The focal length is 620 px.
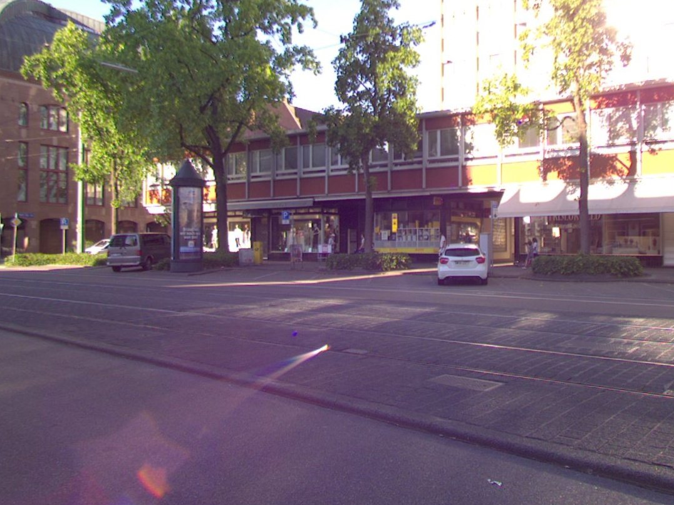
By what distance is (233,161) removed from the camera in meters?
42.5

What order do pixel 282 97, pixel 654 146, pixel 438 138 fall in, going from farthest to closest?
1. pixel 282 97
2. pixel 438 138
3. pixel 654 146

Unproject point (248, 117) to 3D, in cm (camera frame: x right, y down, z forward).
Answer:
(-504, -758, 3647)

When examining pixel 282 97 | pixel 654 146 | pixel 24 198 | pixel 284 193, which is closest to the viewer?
pixel 654 146

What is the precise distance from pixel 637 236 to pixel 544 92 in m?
13.9

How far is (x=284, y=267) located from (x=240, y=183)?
7422 mm

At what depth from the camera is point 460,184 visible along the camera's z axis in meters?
31.7

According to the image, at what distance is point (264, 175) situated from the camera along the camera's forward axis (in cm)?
4074

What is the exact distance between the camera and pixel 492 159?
109 feet

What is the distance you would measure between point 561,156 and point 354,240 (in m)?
17.3

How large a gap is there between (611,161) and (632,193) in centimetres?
176

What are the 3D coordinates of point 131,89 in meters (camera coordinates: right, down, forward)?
(-13.40, -10.48, 42.34)

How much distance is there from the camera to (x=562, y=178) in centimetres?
2811

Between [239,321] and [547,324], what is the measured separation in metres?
5.28

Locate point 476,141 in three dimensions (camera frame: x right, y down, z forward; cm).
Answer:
(720, -554, 3136)

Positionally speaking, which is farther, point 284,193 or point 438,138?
point 284,193

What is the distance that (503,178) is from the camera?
30219 mm

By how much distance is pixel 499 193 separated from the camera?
1204 inches

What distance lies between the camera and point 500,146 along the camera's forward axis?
26.8 metres

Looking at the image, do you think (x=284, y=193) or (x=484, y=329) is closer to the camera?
(x=484, y=329)

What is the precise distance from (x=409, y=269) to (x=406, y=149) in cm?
562

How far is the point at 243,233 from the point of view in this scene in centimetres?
5344

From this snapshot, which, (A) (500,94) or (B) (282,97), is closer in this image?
(A) (500,94)
